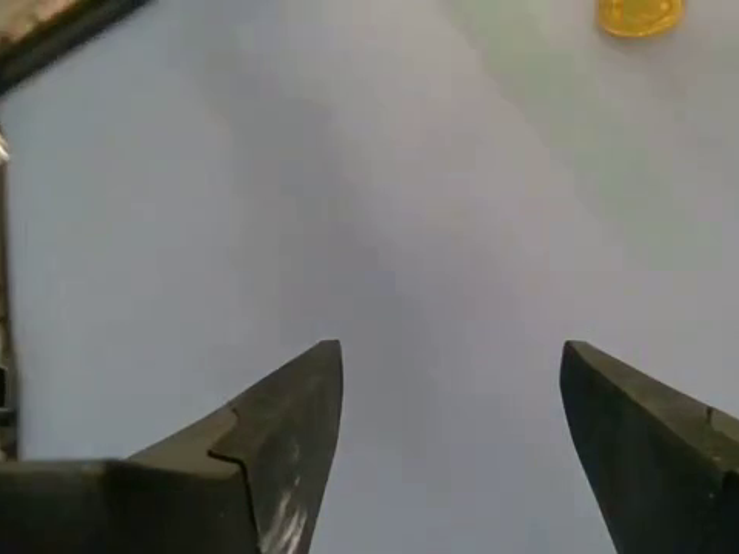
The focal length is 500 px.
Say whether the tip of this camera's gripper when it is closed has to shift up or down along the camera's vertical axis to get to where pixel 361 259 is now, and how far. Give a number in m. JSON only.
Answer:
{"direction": "up", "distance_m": 0.032}

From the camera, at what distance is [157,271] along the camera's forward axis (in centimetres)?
44.7

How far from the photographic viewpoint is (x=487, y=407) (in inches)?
11.77

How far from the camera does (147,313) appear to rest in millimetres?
432

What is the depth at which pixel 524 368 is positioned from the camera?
0.984ft

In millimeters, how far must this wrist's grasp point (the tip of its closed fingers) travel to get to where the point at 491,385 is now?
209

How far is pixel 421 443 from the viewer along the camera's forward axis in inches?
12.00

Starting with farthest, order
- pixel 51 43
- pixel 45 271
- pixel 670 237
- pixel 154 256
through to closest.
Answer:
pixel 51 43, pixel 45 271, pixel 154 256, pixel 670 237

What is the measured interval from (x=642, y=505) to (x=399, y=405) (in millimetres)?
254

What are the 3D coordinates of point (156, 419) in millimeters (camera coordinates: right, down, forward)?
(-159, 107, 385)

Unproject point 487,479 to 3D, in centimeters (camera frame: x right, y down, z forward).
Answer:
(6.9, 11.8, 28.3)

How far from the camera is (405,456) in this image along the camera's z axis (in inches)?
12.03

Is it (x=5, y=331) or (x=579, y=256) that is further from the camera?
(x=5, y=331)

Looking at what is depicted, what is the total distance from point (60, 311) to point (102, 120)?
8.96 inches

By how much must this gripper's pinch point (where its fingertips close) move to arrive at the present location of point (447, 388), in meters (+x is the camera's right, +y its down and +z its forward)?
(0.031, 0.052, 0.205)

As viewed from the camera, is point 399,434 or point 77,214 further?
point 77,214

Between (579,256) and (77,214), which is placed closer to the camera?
(579,256)

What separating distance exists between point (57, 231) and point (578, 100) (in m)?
0.501

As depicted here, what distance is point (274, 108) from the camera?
478mm

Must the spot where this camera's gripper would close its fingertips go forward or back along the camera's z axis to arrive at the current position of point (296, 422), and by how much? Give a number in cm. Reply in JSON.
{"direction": "back", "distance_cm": 3.4}

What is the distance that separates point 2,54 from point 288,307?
1.946ft

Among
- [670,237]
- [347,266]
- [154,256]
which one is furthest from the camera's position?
[154,256]

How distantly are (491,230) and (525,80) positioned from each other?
0.446ft

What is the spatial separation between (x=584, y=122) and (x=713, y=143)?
0.086m

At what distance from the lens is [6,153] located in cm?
61.3

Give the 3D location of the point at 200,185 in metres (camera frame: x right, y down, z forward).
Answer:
(-0.155, -0.084, 0.472)

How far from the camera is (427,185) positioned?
0.381 metres
